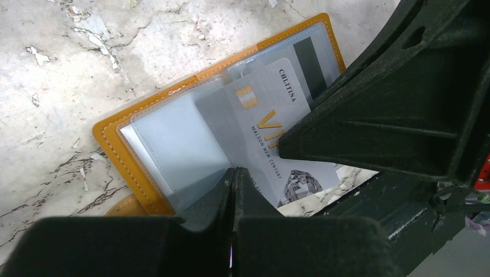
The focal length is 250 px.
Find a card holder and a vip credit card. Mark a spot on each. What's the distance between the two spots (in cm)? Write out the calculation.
Card holder: pixel (167, 156), depth ~ 13.2 cm
Vip credit card: pixel (252, 109), depth ~ 13.9 cm
Gap in the image plane ~ 5.2 cm
Depth gap = 13.9 - 13.2 = 0.7 cm
Distance = sqrt(gap in the image plane**2 + depth gap**2) = sqrt(5.2**2 + 0.7**2) = 5.2 cm
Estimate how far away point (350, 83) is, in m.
0.116
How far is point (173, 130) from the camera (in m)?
0.132
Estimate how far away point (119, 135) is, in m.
0.121
